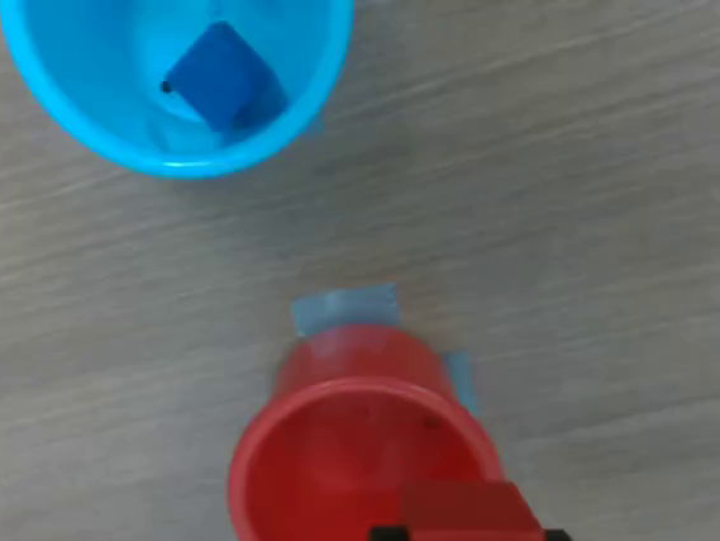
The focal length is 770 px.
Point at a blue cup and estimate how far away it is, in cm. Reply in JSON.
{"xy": [94, 60], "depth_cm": 25.7}
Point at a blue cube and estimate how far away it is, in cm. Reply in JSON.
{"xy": [220, 76], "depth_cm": 26.8}
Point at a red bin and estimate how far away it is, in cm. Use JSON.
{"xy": [363, 418], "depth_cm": 33.0}
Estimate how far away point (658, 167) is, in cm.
29.7
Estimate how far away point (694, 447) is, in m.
0.335
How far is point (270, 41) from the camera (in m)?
0.283
